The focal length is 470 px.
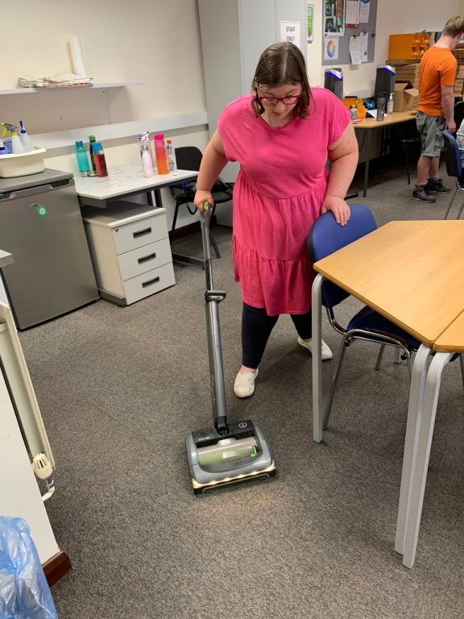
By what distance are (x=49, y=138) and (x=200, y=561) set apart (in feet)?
8.90

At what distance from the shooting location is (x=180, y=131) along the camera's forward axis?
3.96 metres

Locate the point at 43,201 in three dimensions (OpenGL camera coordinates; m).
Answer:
(-1.07, 0.61, -2.67)

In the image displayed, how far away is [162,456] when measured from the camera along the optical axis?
5.99ft

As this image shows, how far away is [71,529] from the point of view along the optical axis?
1551mm

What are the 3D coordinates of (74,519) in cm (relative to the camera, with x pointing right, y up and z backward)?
(-53, -70, -159)

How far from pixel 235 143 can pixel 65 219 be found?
5.08 feet

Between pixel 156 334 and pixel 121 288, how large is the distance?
50 cm

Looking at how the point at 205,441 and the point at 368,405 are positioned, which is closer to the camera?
the point at 205,441

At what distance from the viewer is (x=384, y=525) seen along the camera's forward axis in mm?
1487

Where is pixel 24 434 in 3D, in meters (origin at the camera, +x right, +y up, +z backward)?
(-0.55, -0.33, -1.26)

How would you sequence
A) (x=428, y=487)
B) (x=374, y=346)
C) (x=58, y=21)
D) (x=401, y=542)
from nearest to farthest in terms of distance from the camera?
(x=401, y=542) < (x=428, y=487) < (x=374, y=346) < (x=58, y=21)

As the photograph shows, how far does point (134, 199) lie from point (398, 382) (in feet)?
8.13

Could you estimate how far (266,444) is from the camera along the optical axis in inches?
66.7

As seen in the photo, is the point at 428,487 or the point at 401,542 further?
the point at 428,487

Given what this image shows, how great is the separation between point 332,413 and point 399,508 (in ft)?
2.19

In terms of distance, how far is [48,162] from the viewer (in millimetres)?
3133

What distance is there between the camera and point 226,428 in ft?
5.53

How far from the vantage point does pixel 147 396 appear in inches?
85.6

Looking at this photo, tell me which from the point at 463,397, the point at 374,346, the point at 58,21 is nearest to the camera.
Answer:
the point at 463,397

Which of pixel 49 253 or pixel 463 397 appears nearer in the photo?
pixel 463 397

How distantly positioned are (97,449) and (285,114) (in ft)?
4.67

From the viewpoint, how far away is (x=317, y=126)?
5.16 ft
